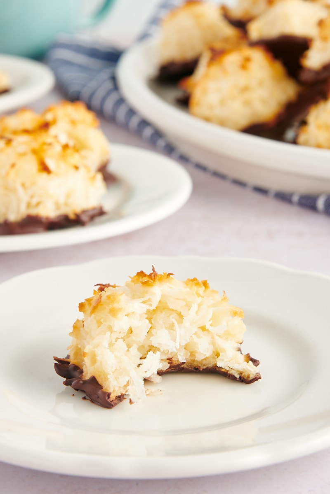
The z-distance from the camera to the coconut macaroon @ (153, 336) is twenty-seven centimetres.
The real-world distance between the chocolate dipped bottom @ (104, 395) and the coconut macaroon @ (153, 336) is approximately two centimetres.
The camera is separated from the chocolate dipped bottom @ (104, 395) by twenty-six centimetres.
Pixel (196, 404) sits twenty-six centimetres from the camera.
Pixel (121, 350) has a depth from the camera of twenty-seven centimetres.
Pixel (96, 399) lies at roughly twenty-six centimetres from the camera.
